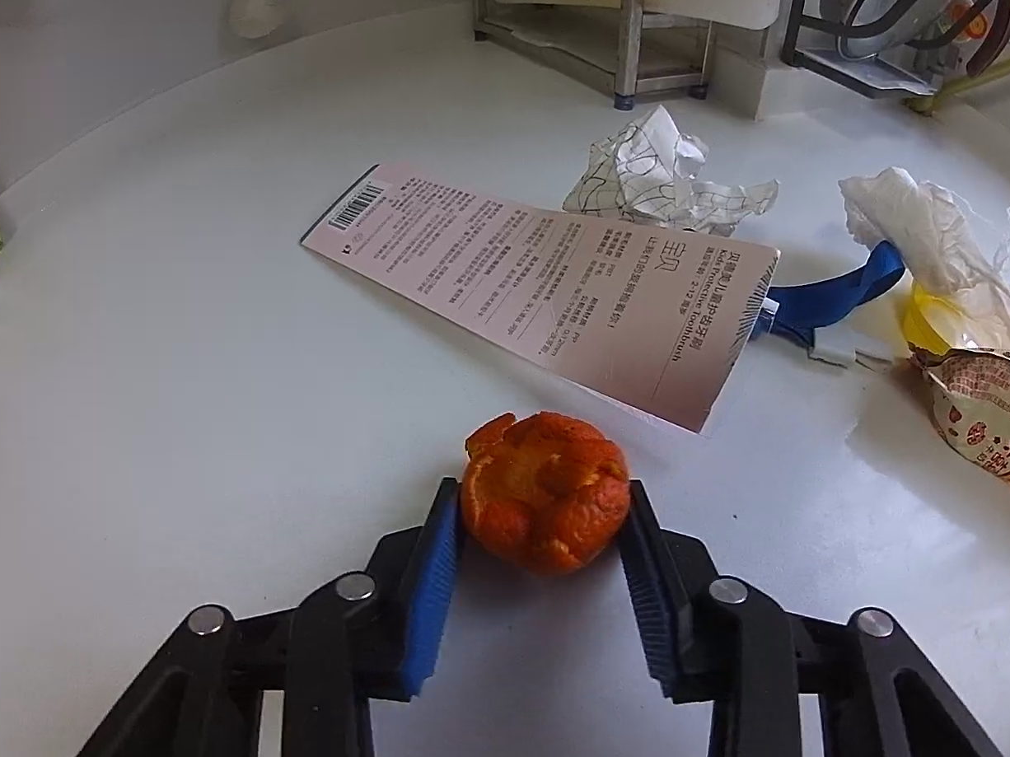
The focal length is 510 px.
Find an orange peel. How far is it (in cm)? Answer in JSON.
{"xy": [546, 492], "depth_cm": 10.6}
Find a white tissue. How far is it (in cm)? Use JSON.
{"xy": [929, 228], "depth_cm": 14.1}
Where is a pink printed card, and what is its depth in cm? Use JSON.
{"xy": [542, 286], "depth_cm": 16.2}
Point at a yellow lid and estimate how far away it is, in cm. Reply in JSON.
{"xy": [929, 319], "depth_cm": 15.2}
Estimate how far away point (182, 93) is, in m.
0.294
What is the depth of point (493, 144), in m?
0.256
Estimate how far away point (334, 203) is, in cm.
21.1
